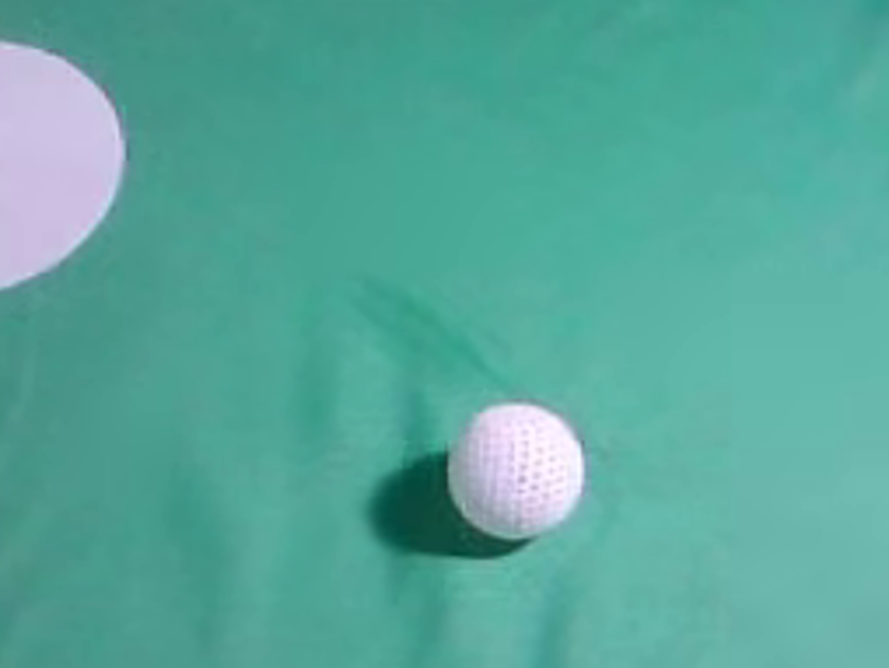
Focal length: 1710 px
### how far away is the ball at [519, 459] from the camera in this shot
~48.8cm.

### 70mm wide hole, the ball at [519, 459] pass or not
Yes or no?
Yes.

